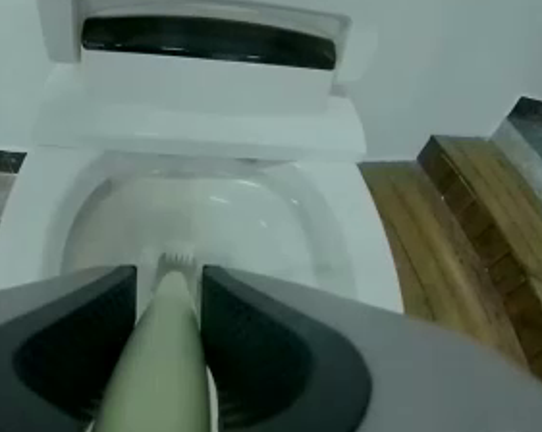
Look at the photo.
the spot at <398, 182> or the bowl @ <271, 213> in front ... the bowl @ <271, 213>
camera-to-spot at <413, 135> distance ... 87 centimetres
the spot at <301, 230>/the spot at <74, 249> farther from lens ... the spot at <301, 230>
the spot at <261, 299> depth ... 9 centimetres
